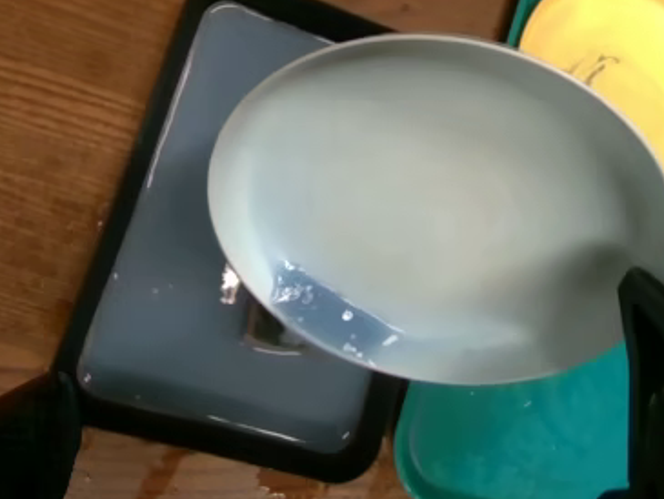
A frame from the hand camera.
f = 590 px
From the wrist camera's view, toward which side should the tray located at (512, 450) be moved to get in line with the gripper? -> left
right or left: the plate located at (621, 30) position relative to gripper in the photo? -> right
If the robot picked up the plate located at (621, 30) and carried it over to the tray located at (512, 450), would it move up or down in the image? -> down
